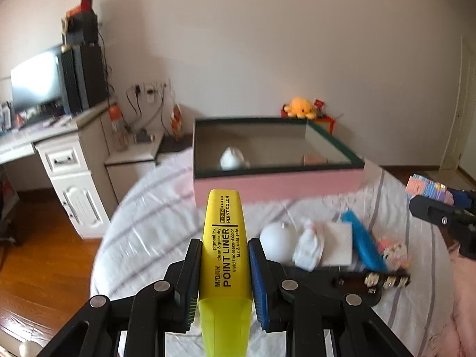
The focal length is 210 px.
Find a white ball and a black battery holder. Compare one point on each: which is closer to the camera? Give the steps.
White ball: pixel (277, 242), depth ≈ 20.0 cm
Black battery holder: pixel (362, 283), depth ≈ 17.4 cm
Depths: 17.4 < 20.0
Closer: black battery holder
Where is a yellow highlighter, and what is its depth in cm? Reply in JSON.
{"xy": [226, 267], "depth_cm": 9.8}
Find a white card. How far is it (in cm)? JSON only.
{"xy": [337, 242], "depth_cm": 20.4}
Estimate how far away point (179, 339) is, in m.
0.150
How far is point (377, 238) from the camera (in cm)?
23.2
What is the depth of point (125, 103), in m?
1.191
